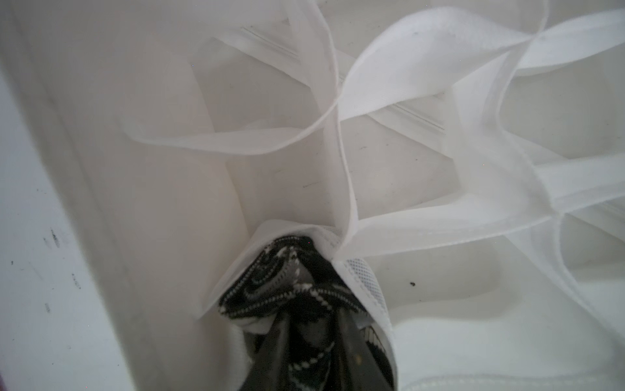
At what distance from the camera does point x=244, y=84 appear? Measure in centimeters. About 15.2cm
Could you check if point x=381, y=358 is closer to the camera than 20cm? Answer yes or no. Yes
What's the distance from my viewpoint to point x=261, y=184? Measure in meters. About 0.161m
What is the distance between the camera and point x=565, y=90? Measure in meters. About 0.126m
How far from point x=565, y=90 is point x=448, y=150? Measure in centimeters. About 6.9cm
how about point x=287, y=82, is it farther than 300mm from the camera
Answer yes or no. No
